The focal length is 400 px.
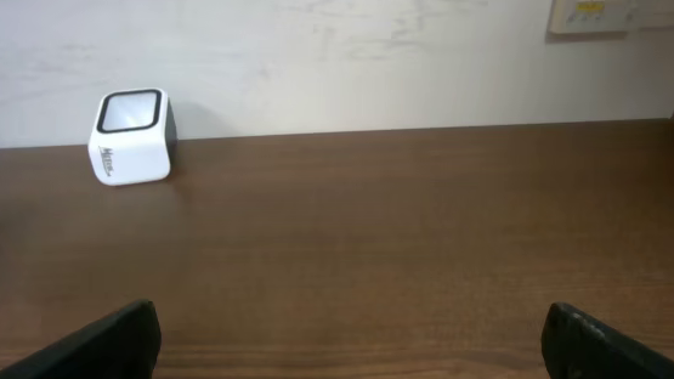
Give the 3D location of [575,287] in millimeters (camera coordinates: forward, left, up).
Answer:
(326, -200, -82)

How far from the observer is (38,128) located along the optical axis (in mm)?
620

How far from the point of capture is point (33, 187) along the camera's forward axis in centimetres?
51.8

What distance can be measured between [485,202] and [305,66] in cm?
31.9

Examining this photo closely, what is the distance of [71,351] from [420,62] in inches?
22.58

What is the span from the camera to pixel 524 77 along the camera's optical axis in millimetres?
586

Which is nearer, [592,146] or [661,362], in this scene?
[661,362]

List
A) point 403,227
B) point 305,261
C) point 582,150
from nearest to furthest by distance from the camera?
1. point 305,261
2. point 403,227
3. point 582,150

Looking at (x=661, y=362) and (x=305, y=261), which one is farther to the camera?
(x=305, y=261)

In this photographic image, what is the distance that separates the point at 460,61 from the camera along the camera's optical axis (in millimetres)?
572

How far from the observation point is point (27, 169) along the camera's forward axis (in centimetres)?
56.4

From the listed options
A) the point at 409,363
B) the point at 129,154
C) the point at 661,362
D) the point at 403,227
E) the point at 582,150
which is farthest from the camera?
the point at 582,150

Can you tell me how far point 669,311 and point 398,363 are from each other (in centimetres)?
21.9

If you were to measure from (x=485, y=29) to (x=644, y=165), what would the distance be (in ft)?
0.911

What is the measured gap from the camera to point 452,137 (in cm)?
59.3

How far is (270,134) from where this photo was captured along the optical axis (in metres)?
0.630

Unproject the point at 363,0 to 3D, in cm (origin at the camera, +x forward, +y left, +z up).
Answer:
(52.7, -3.7, 25.8)

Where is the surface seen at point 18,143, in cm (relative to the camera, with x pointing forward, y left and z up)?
(63.3, 50.4, 7.3)

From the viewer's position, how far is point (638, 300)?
1.016ft

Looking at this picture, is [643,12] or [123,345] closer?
[123,345]

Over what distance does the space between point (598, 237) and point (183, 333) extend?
1.264 ft

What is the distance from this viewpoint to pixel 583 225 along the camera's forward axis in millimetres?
396

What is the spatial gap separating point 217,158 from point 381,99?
25.9 cm
